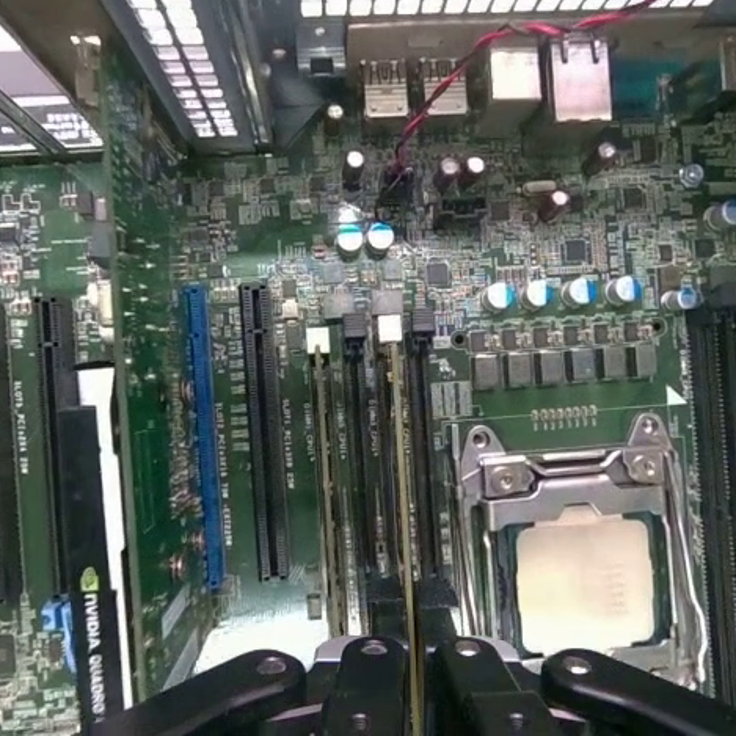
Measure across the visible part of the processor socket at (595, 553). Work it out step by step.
Actual size: about 7.4 cm
Edge pixels: (461, 564), (689, 547)
Size in pixels = sqrt((689 - 461)^2 + (564 - 547)^2) = 229 px
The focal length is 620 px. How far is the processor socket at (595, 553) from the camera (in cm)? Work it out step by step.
Depth = focal length * actual size / size in pixels = 620 * 7.4 / 229 = 20.0 cm
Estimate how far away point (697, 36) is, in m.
0.179
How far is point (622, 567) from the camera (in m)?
0.193
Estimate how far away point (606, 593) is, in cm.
19.3
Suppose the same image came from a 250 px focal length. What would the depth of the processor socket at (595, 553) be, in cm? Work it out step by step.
Depth = focal length * actual size / size in pixels = 250 * 7.4 / 229 = 8.1 cm
